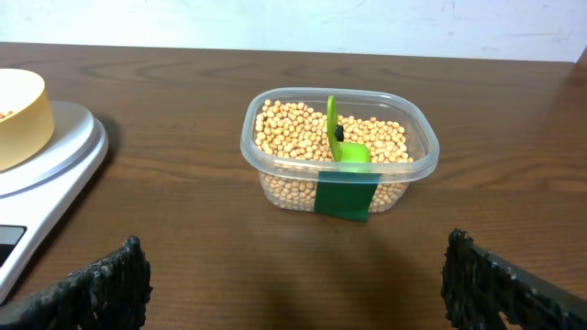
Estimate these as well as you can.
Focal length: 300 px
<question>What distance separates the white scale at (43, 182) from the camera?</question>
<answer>0.256 m</answer>
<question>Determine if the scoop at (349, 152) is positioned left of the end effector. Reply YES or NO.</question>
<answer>NO</answer>
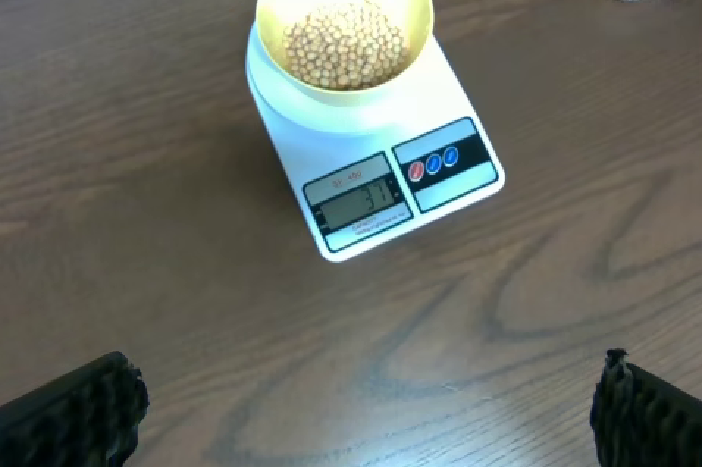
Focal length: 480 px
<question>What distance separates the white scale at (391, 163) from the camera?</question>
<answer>0.357 m</answer>
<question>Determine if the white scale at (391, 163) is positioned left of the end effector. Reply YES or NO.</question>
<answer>NO</answer>
